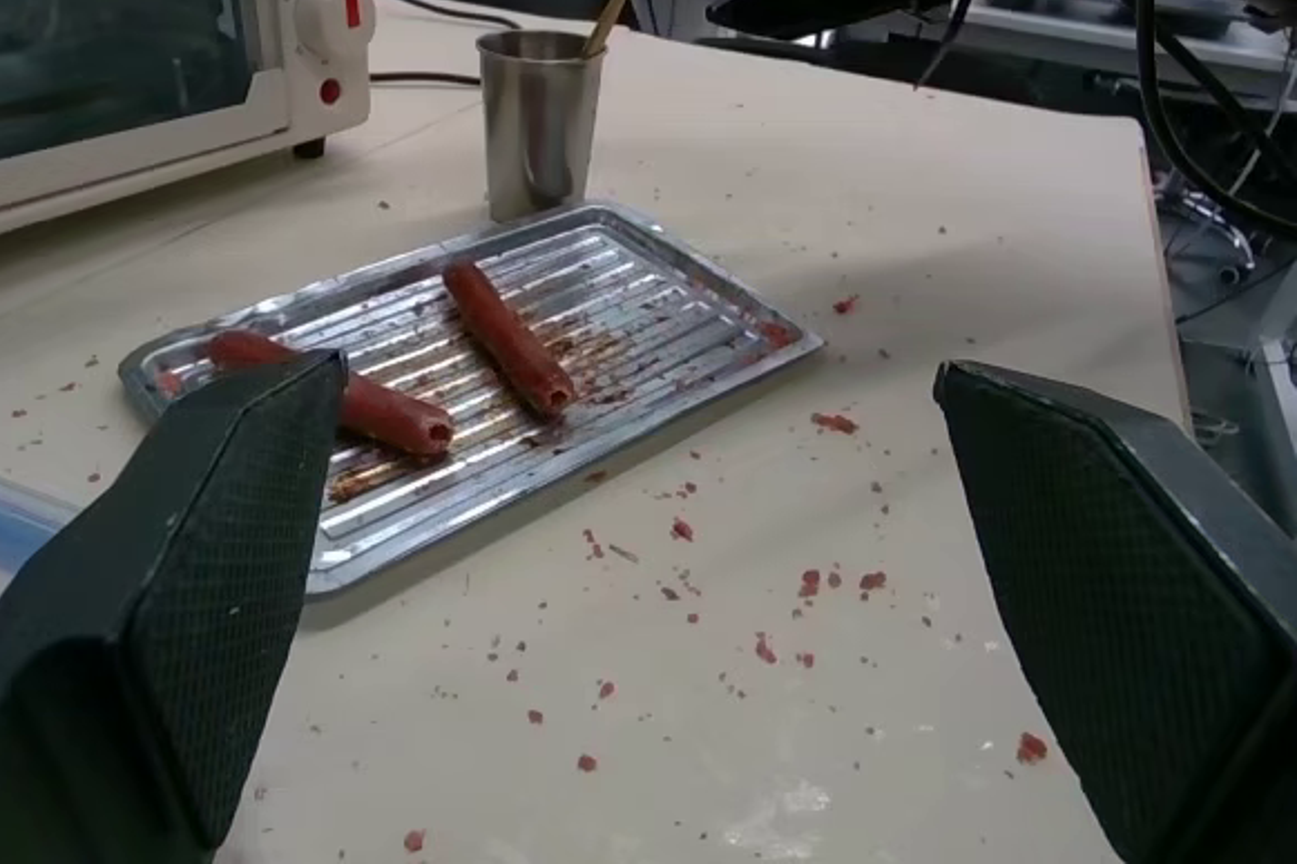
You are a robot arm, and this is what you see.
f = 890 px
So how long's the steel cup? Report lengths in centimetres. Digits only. 8
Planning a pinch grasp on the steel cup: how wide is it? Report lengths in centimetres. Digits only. 5
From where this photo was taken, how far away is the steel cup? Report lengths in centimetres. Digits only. 41
